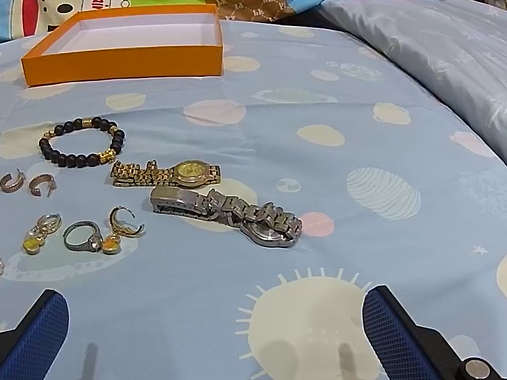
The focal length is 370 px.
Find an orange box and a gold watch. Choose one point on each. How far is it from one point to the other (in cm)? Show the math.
Orange box: at (162, 33), depth ≈ 46.0 cm
Gold watch: at (189, 175), depth ≈ 21.8 cm
Offset across the image ≈ 21.3 cm
Depth offset = 46.0 - 21.8 = 24.2 cm
Distance = sqrt(offset across the image^2 + depth offset^2) = sqrt(21.3^2 + 24.2^2) = 32.2 cm
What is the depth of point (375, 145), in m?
0.253
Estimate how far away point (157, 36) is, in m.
0.449
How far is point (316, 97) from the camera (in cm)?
31.3
